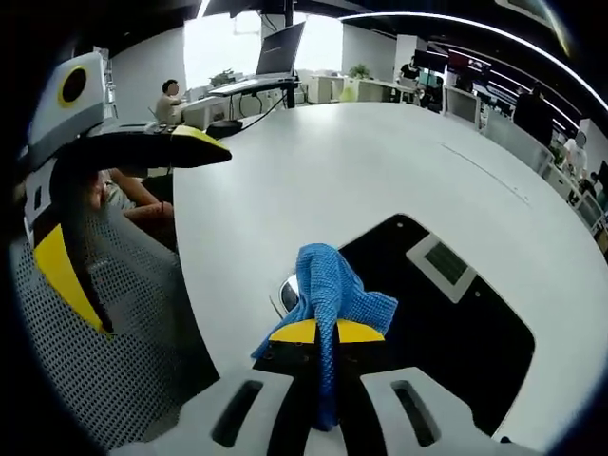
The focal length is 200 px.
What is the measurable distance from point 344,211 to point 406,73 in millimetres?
4831

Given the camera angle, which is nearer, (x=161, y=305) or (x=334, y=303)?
(x=334, y=303)

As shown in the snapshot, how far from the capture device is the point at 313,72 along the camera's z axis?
369.0 cm

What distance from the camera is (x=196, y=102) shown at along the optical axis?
1.443 m

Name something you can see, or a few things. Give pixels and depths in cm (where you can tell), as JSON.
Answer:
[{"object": "mesh office chair", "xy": [85, 361]}, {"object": "white round table", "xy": [313, 161], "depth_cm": 29.5}, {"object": "dark rectangular mirror", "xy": [446, 304]}, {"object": "blue cleaning cloth", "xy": [331, 285], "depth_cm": 11.8}]

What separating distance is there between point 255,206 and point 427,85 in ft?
13.462

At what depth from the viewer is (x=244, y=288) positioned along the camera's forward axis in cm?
15.0

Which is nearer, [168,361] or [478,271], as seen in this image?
[168,361]

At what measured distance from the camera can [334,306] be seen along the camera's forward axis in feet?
0.353

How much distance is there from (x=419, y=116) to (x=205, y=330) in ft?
3.088

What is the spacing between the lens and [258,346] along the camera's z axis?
0.387 feet

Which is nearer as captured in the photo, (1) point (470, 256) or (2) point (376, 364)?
(2) point (376, 364)

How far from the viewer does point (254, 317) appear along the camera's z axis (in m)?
0.133

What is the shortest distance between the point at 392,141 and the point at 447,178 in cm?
15.8

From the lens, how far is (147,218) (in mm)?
542

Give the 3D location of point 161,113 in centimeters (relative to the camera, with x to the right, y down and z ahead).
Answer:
(-241.5, -184.7, 203.6)

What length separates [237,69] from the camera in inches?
102.59

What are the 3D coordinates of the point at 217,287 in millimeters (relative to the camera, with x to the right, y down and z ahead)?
(-83, 47, 149)
